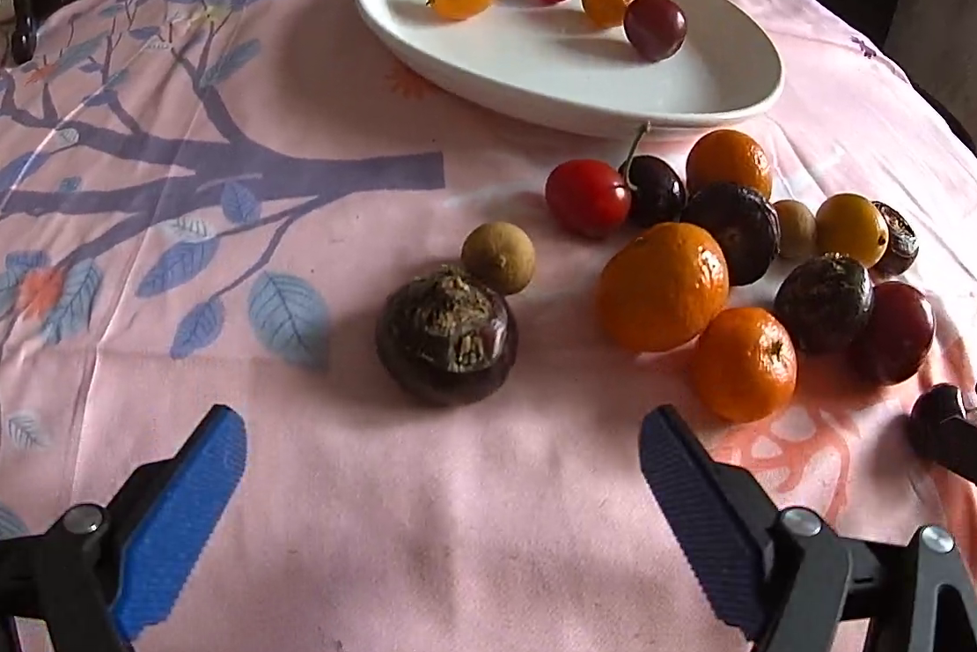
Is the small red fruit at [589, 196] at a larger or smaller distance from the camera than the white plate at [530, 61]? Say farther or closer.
closer
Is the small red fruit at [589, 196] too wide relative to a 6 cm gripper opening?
no
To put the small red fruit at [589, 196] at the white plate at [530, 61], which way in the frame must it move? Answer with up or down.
up
